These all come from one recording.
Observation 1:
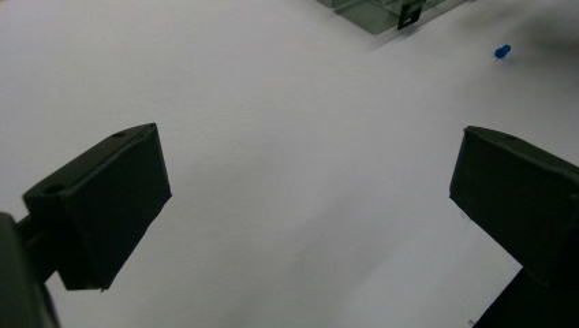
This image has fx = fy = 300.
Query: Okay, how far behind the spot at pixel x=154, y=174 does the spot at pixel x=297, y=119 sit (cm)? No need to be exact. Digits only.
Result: 13
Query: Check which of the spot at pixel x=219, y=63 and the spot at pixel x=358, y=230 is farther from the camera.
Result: spot at pixel x=219, y=63
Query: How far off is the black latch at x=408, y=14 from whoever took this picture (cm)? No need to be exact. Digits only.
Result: 28
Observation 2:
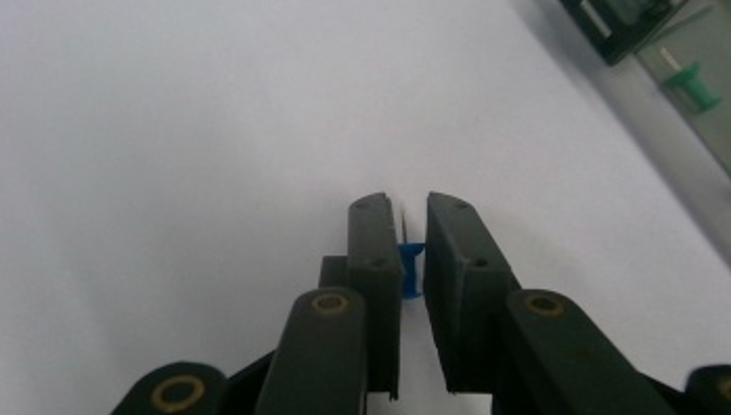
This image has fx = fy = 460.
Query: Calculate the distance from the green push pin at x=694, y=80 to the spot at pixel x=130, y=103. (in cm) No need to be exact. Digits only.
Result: 15
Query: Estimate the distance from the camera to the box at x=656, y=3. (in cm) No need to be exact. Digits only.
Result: 10
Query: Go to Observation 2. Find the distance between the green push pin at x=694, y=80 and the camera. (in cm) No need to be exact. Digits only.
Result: 11
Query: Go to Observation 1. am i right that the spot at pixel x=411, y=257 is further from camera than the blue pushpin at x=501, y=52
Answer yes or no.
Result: no
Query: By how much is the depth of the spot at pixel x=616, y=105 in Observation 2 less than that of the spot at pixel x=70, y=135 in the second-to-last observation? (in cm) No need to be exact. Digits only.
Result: 8
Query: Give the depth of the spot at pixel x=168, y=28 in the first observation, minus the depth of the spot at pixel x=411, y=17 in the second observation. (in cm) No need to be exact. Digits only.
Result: 16
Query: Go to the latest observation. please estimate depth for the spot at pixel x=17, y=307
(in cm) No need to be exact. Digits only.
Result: 12
